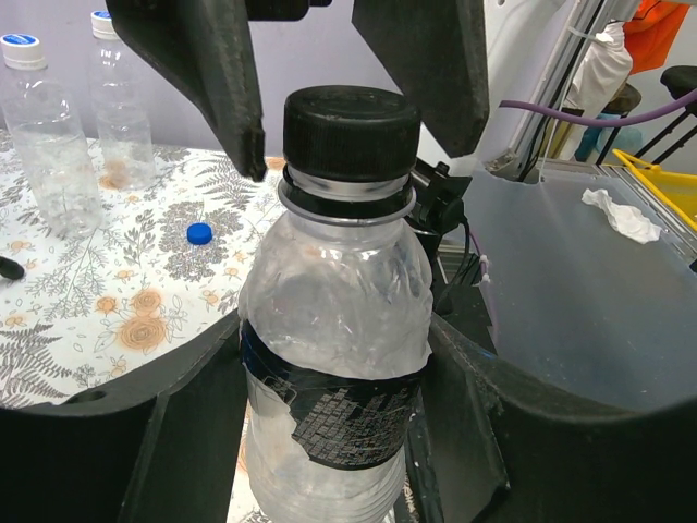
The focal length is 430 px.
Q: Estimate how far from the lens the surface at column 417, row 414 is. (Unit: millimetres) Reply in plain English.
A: The depth of the surface at column 417, row 414 is 406 millimetres.
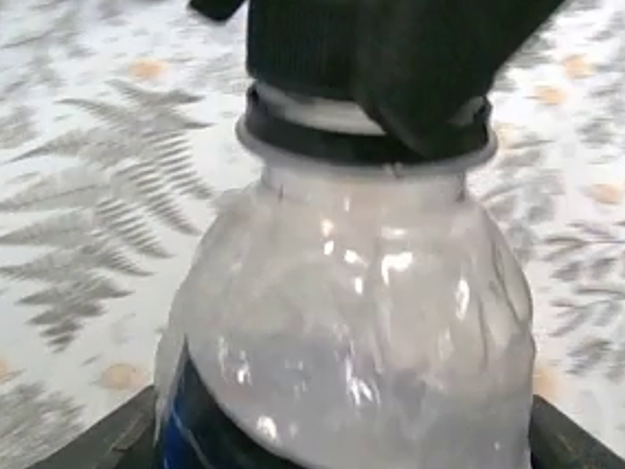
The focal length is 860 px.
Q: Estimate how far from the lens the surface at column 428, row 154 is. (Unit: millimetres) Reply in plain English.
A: The depth of the surface at column 428, row 154 is 102 millimetres.
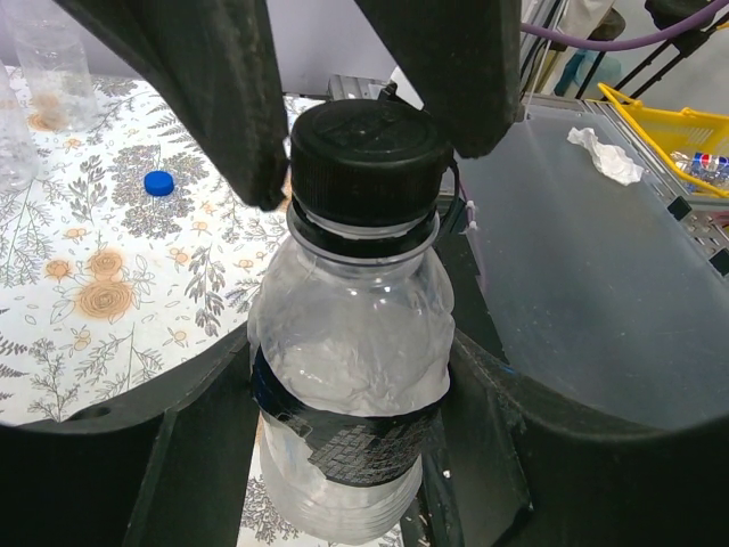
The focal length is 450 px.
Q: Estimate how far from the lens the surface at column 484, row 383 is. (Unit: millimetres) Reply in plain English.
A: The depth of the surface at column 484, row 383 is 93 millimetres.
